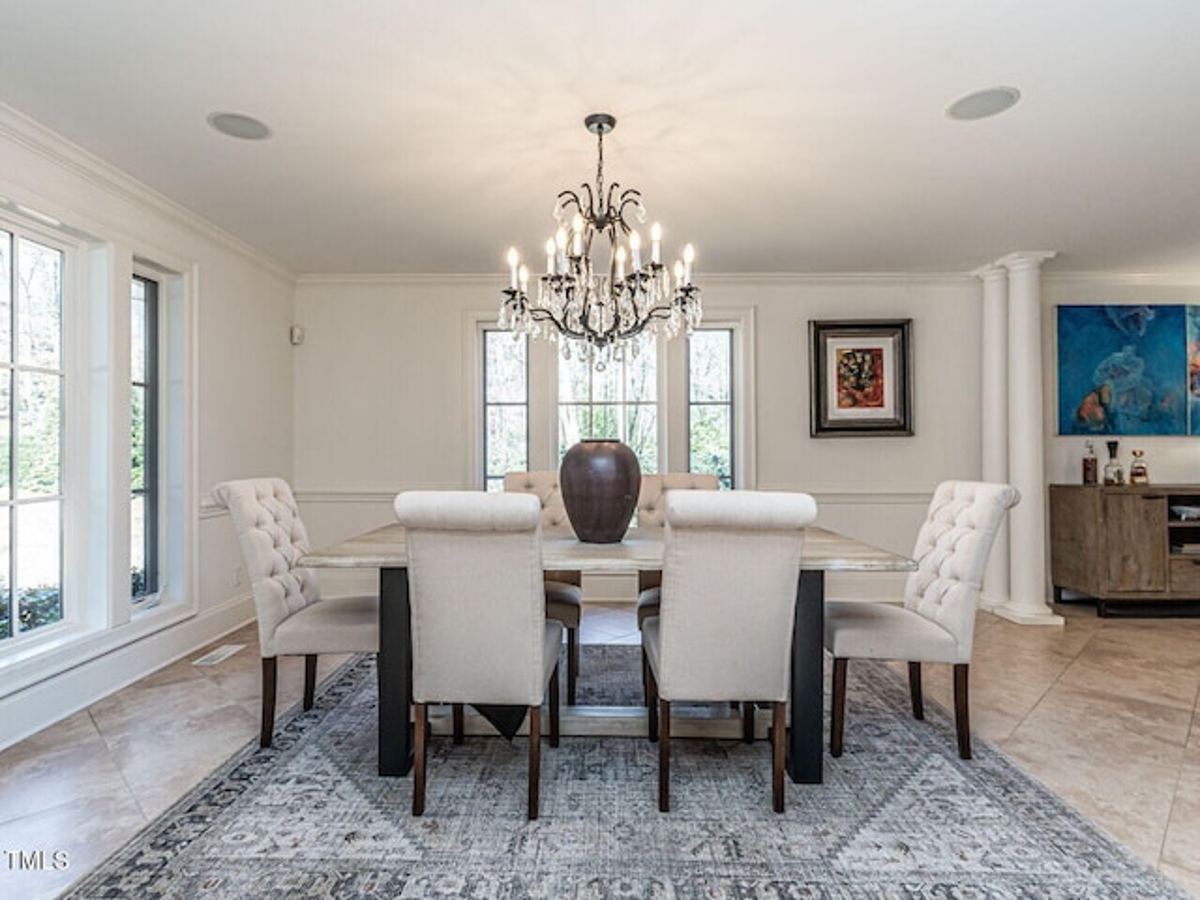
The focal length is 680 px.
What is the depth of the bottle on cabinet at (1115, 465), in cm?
459.8
